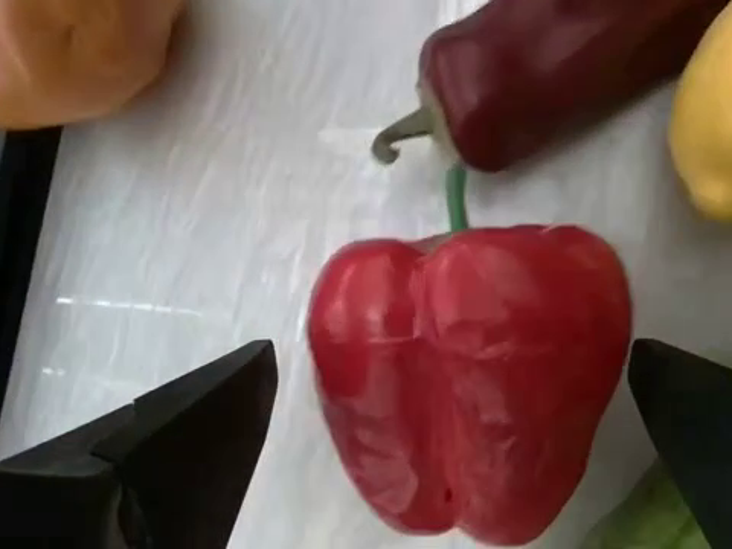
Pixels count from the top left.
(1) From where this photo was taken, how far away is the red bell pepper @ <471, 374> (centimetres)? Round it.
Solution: Approx. 9 centimetres
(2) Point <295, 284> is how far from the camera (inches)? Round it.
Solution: Approx. 6 inches
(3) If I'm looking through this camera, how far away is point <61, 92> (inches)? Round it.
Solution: Approx. 6 inches
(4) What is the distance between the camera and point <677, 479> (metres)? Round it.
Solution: Approx. 0.09 metres
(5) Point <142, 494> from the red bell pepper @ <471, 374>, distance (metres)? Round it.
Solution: Approx. 0.05 metres
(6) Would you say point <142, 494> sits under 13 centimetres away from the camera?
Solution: Yes
